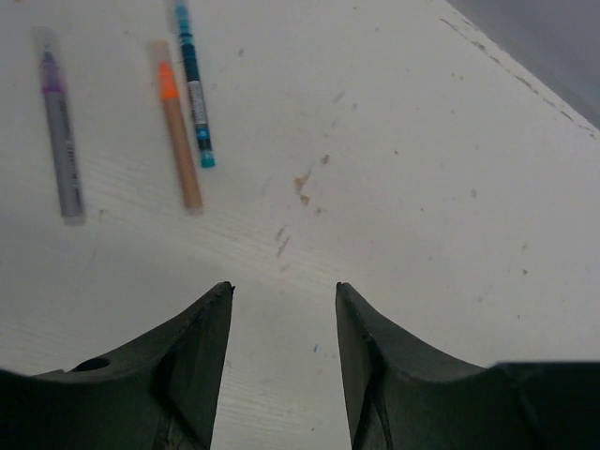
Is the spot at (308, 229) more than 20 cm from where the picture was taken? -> Yes.
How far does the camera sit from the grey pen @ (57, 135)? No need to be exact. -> 22 cm.
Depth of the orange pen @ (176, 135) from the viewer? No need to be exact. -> 25 cm.
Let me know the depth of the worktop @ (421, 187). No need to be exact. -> 33 cm.
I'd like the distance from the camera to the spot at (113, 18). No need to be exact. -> 24 cm.
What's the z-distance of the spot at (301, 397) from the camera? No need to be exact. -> 28 cm.
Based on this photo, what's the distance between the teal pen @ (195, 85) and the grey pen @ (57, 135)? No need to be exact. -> 9 cm.
